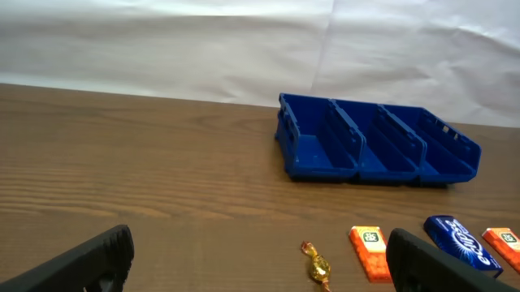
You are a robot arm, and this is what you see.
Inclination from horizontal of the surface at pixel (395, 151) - 86°
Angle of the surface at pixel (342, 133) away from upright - 4°
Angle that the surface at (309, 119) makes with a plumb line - 4°
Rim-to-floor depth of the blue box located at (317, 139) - 7.7 centimetres
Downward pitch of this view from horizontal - 32°
